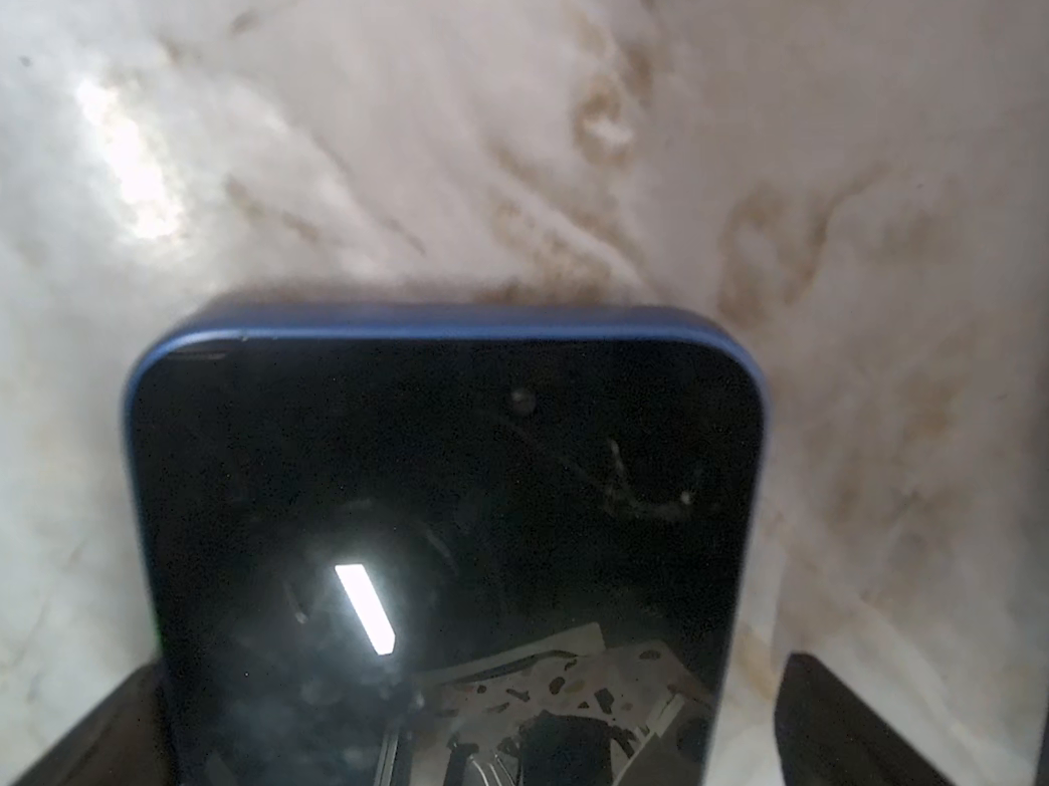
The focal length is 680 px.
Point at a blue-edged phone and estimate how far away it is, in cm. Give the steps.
Position in the image: (446, 499)
Opposite edges: (154, 598), (736, 598)
Span in the image = 736 - 154 = 582 px
True span ≈ 6.9 cm
Depth = focal length × true span / span in the image = 680 × 6.9 / 582 = 8.1 cm
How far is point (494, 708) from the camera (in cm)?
8.6
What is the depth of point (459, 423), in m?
0.073
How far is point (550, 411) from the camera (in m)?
0.073
